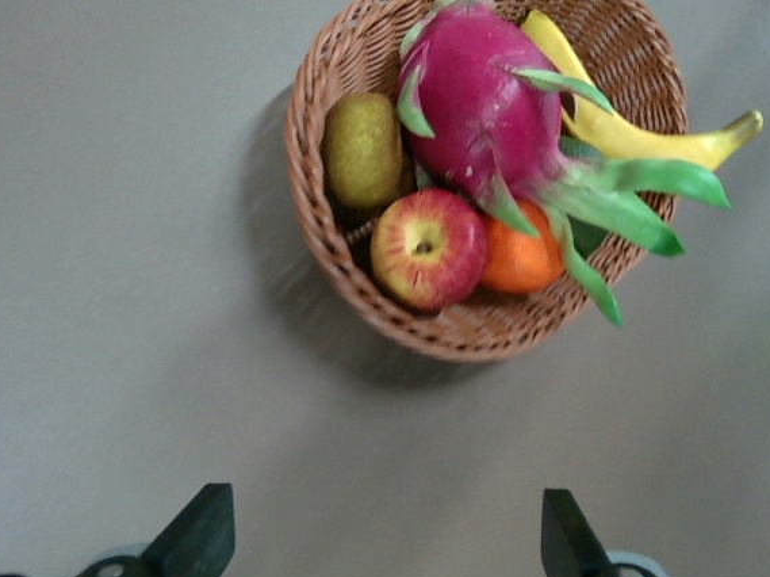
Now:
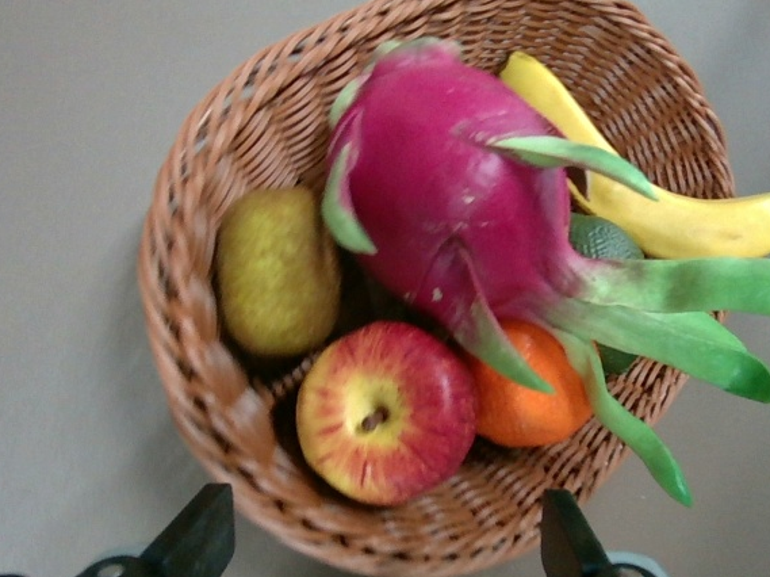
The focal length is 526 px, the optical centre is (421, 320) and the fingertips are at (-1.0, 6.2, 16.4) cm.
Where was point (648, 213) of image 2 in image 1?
[619, 141]
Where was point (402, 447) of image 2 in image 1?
[441, 263]
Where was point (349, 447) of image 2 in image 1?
[407, 262]
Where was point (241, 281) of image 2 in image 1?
[345, 149]
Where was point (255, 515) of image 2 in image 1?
[349, 294]
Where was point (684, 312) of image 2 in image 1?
[625, 193]
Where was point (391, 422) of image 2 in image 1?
[435, 250]
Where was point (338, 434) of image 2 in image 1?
[401, 253]
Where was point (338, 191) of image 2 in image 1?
[412, 96]
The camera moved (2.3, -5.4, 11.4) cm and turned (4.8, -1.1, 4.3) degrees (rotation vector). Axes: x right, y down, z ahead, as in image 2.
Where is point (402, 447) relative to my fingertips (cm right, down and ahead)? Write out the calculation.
In image 1: (441, 263)
Lens distortion: small
Corrected for the turn = (441, 263) rotated by (-4.8, 1.1, -4.3) degrees = (448, 306)
Shift in y = 306 - 447 = -141 px
Pixels from centre = 306 - 320 = -14 px
Depth = (focal length * move down - pixels from centre * move ahead) / shift = (526 * (-5.4) - (-14) * 11.4) / (-141) = (-2840.4 - (-159.6)) / (-141) = -2680.8 / (-141) = 19.0 cm
Right of the camera = (x - centre x) * depth / focal length = (402 - 421) * 19.0 / 526 = -0.7 cm
Down from the camera = (y - centre y) * depth / focal length = (447 - 320) * 19.0 / 526 = 4.6 cm
From the fingertips = (right, down, depth) - fingertips = (-0.7, 4.6, 19.0) - (-1.0, 6.2, 16.4) = (0.3, -1.6, 2.6) cm
If I closed now, would that point be between the fingertips? no
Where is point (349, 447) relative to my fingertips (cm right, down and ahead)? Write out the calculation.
In image 1: (407, 262)
Lens distortion: small
Corrected for the turn = (407, 262) rotated by (-4.8, 1.1, -4.3) degrees = (415, 307)
Shift in y = 307 - 447 = -140 px
Pixels from centre = 307 - 320 = -13 px
Depth = (focal length * move down - pixels from centre * move ahead) / shift = (526 * (-5.4) - (-13) * 11.4) / (-140) = (-2840.4 - (-148.2)) / (-140) = -2692.2 / (-140) = 19.2 cm
Right of the camera = (x - centre x) * depth / focal length = (349 - 421) * 19.2 / 526 = -2.6 cm
Down from the camera = (y - centre y) * depth / focal length = (447 - 320) * 19.2 / 526 = 4.6 cm
From the fingertips = (right, down, depth) - fingertips = (-2.6, 4.6, 19.2) - (-1.0, 6.2, 16.4) = (-1.6, -1.6, 2.8) cm
If I closed now, would that point be between the fingertips? no
